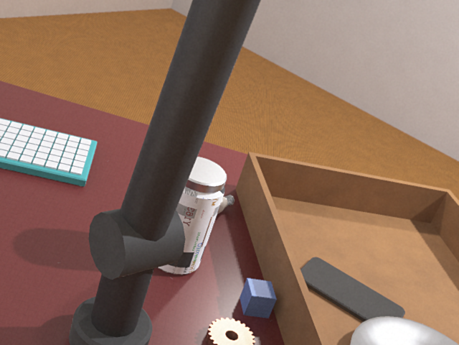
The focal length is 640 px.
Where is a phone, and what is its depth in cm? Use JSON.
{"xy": [348, 292], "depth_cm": 92.5}
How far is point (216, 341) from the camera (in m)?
0.755
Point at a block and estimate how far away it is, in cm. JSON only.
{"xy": [257, 298], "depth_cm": 81.9}
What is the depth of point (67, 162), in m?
0.988
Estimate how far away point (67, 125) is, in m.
1.126
